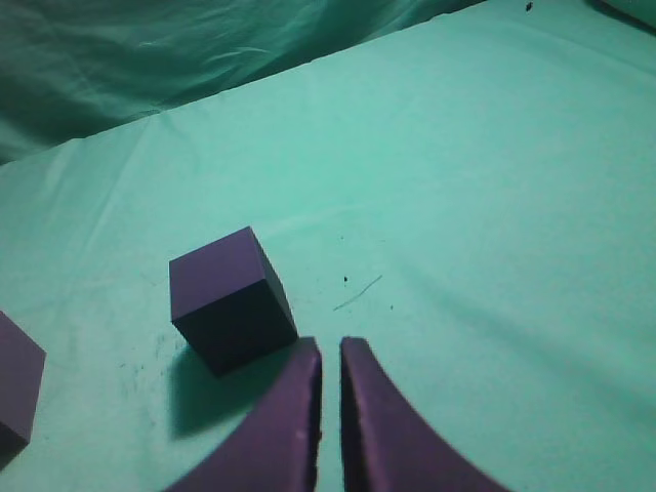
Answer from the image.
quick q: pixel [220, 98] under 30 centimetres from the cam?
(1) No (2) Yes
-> (1) No
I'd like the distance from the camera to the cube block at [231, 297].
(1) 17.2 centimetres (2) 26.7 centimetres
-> (2) 26.7 centimetres
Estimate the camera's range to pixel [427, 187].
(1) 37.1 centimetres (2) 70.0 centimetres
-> (1) 37.1 centimetres
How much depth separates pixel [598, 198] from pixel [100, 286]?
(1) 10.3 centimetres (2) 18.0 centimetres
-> (1) 10.3 centimetres
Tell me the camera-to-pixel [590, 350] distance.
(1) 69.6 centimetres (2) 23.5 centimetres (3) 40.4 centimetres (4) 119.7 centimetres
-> (2) 23.5 centimetres
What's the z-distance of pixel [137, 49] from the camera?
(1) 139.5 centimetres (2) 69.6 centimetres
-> (2) 69.6 centimetres
